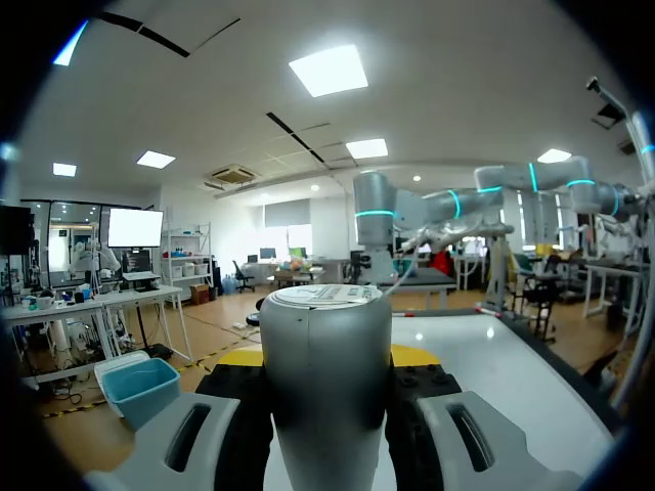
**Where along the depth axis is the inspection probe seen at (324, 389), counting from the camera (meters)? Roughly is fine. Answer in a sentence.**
The estimated depth of the inspection probe seen at (324, 389) from the camera is 0.06 meters.

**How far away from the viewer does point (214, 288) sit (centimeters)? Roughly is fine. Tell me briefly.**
Along the camera's viewing axis, point (214, 288) is 413 centimeters out.

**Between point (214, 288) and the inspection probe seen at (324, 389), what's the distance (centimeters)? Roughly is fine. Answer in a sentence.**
In the real scene, point (214, 288) and the inspection probe seen at (324, 389) are separated by 485 centimeters, point to point.

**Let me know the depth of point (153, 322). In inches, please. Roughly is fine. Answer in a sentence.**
Seen from the camera, point (153, 322) lies at a depth of 94 inches.

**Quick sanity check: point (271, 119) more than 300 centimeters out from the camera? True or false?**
False

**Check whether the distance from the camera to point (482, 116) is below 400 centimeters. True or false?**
True

